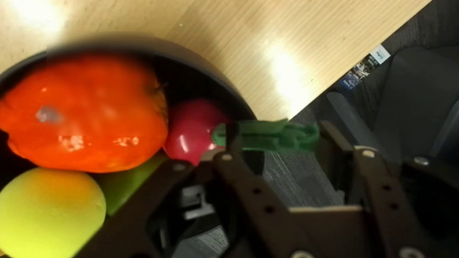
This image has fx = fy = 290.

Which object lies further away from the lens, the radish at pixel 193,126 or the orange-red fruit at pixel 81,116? The radish.
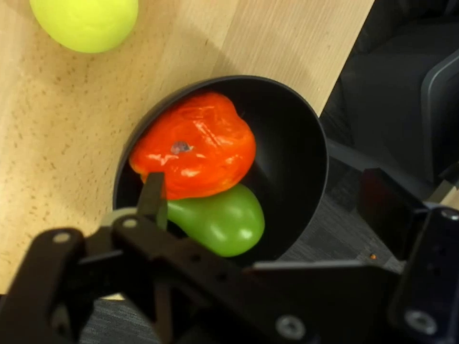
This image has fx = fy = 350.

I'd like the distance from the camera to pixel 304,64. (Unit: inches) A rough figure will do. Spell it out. Twelve inches.
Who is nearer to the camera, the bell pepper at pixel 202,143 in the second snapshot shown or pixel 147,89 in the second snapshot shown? The bell pepper at pixel 202,143 in the second snapshot shown.
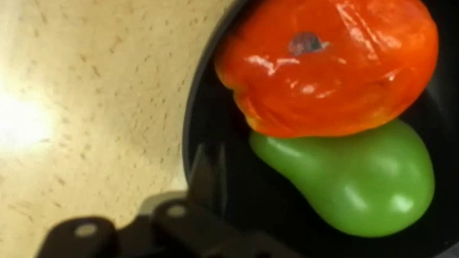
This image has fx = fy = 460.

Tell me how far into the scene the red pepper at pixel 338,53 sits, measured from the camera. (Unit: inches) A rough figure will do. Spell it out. Six inches.
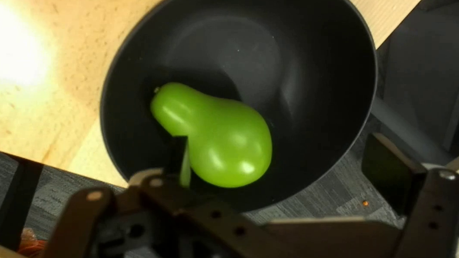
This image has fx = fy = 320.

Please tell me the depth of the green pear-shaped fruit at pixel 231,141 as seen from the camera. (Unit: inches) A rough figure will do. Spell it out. Eight inches.
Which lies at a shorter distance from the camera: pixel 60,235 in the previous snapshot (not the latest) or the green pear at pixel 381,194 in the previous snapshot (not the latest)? Pixel 60,235 in the previous snapshot (not the latest).
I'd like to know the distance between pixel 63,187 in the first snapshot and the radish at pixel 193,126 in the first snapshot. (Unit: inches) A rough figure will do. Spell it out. Three inches.
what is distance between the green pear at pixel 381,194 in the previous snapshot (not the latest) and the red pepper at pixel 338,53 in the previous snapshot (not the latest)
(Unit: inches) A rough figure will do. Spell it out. Three inches.
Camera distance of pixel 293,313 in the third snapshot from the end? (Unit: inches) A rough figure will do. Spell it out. Three inches.
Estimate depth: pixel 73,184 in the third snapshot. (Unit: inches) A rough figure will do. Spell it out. Ten inches.
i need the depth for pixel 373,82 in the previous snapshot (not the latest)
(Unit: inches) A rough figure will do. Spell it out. Seven inches.
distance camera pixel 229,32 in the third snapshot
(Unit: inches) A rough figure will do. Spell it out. Seven inches.
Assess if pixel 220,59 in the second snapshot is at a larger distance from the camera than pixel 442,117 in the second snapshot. No.
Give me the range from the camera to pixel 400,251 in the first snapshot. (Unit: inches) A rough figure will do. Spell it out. Three inches.
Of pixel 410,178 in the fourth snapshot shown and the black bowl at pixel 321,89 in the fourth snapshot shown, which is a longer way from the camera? The black bowl at pixel 321,89 in the fourth snapshot shown.
